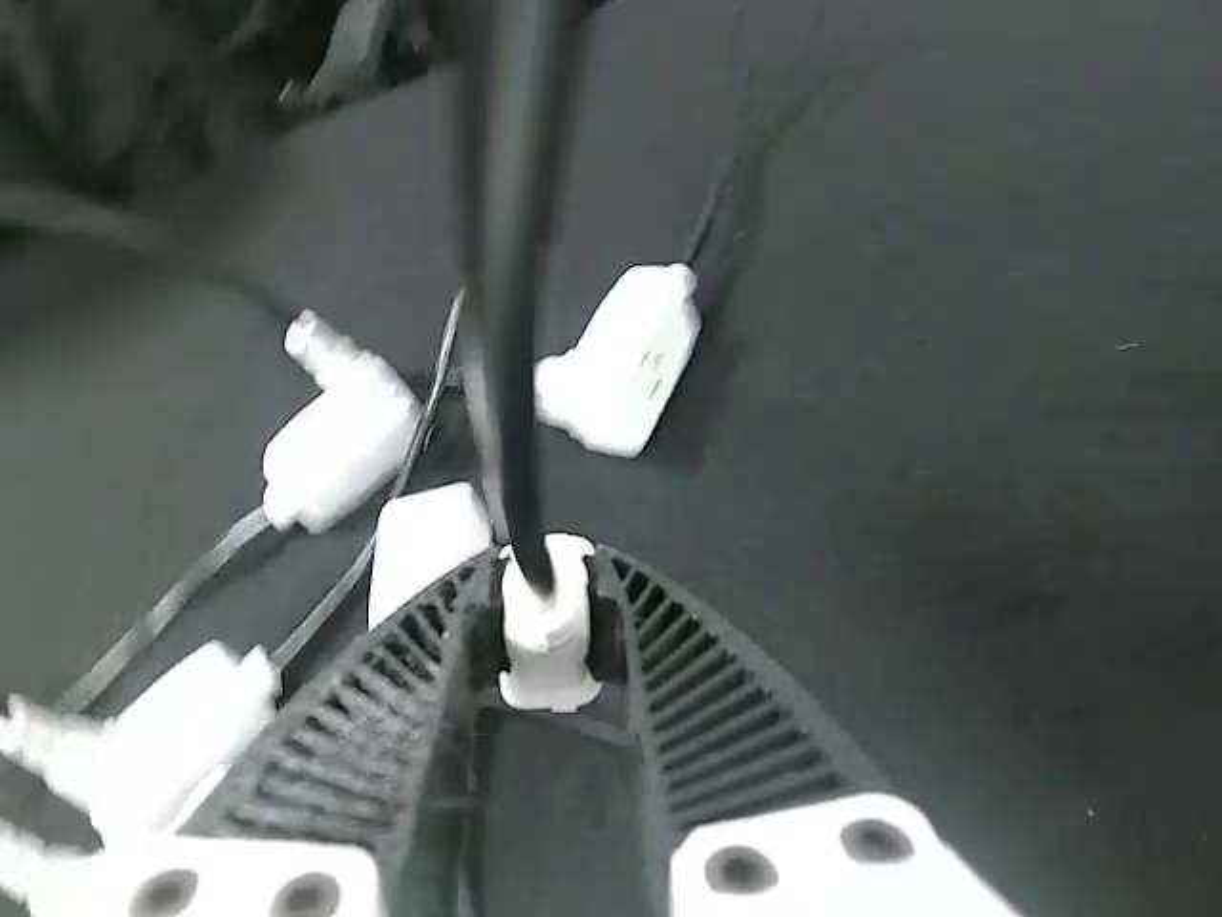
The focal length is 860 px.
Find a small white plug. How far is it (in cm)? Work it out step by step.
Location: (548, 677)
Edge pixels: (505, 622), (589, 622)
Span in pixels = 589 - 505 = 84 px
Actual span ≈ 1.2 cm
Depth = focal length × actual span / span in pixels = 860 × 1.2 / 84 = 12.3 cm
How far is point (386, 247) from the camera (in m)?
0.33
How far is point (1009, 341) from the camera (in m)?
0.23
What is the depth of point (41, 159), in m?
0.40
